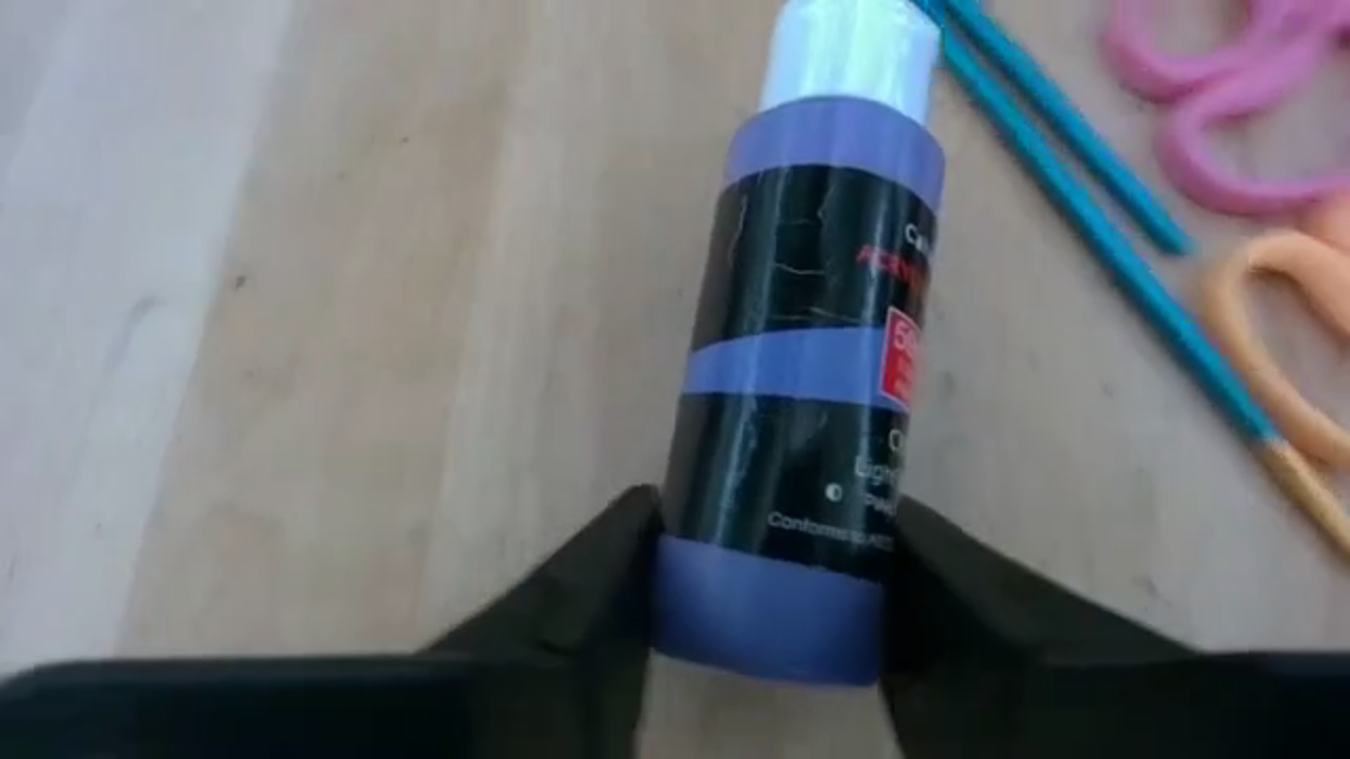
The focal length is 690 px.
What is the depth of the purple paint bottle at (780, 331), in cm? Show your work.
Real size ≈ 3.0 cm
Edge pixels: (696, 321), (916, 349)
Size in the image = √((916 − 696)² + (349 − 321)²) = 222 px
Distance = focal length × real size / size in the image = 690 × 3.0 / 222 = 9.3 cm
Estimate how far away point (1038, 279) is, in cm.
12.4
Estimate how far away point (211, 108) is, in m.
0.133
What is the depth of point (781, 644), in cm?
7.9
